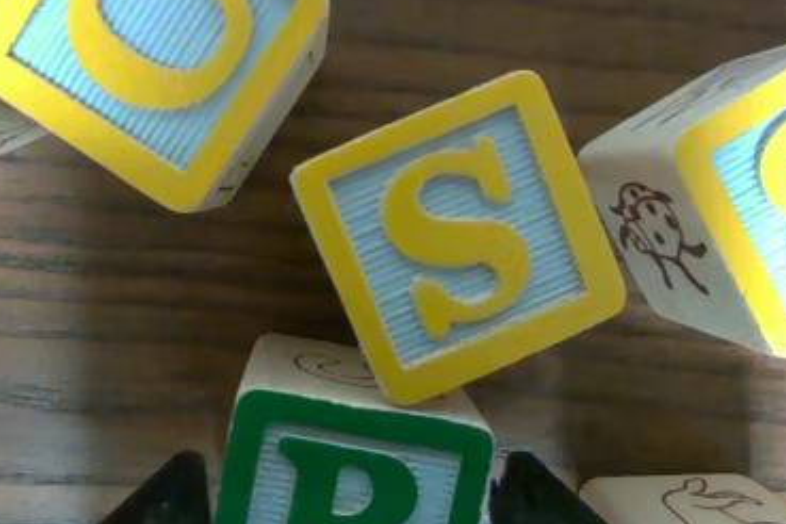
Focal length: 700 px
**The yellow cube seen at (448, 203) width? Give it in m.**
0.030 meters.

